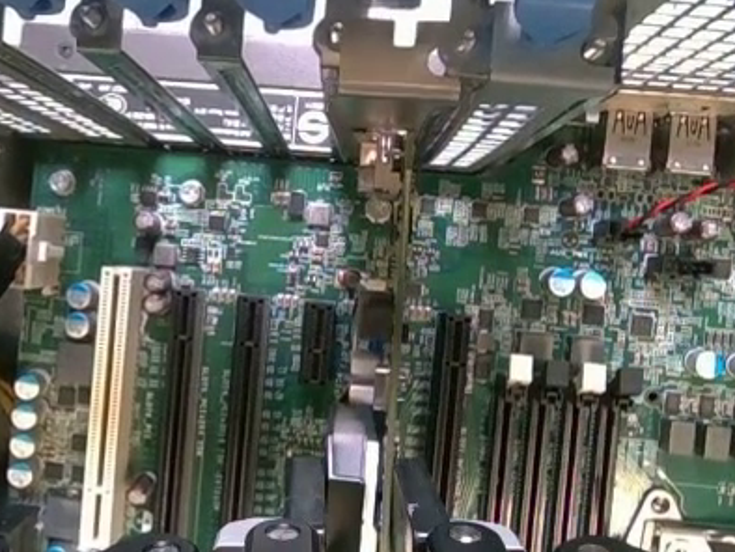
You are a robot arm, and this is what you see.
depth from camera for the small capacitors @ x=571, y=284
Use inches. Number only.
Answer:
8.9
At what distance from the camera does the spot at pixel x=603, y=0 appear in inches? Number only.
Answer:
4.7
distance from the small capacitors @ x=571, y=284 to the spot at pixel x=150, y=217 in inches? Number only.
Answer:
5.1
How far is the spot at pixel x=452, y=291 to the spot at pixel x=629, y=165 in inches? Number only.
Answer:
2.4
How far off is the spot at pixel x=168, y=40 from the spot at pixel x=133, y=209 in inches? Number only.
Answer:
4.5
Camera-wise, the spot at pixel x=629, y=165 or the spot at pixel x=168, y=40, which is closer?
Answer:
spot at pixel x=168, y=40
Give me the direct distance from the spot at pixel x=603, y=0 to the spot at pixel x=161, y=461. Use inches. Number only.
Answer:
7.0
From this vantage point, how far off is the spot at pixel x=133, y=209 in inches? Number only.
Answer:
8.9
